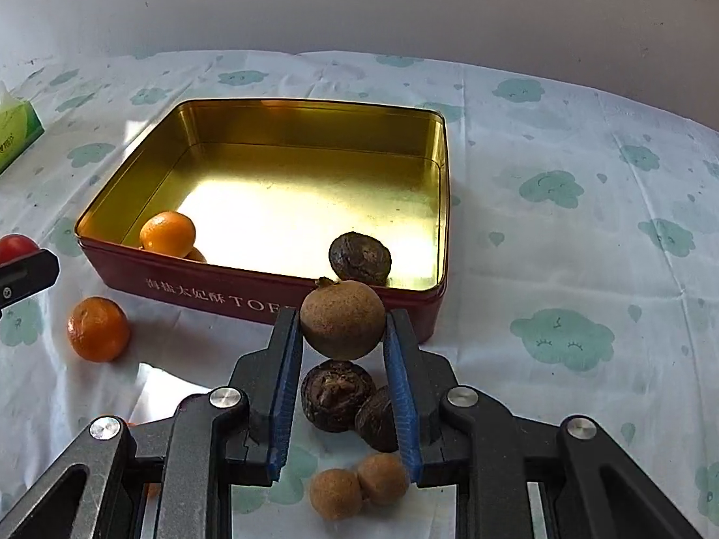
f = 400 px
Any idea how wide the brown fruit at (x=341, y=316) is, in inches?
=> 1.0in
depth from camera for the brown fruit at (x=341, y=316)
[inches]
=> Looks like 4.3in.
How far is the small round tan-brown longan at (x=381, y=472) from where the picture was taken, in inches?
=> The camera is 6.0in from the small round tan-brown longan at (x=381, y=472).
